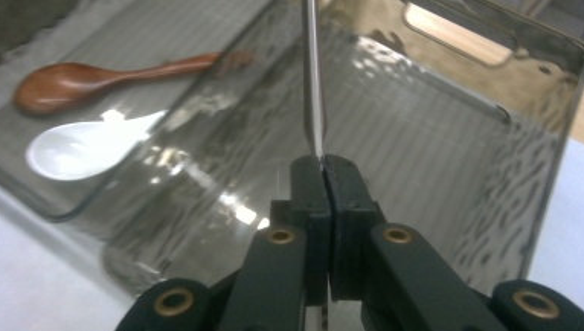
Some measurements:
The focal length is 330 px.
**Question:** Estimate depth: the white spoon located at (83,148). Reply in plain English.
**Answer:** Depth: 8.4 in.

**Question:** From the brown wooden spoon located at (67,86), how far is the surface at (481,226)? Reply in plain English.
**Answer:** My estimate is 11.7 in.

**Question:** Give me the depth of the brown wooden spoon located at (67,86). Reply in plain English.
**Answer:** It's roughly 9.2 in from the lens.

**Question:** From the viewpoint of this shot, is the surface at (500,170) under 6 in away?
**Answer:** nope

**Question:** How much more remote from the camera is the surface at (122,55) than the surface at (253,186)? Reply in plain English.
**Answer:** Roughly 1.5 in farther from the camera.

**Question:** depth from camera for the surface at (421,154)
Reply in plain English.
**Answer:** It's about 9.9 in away.

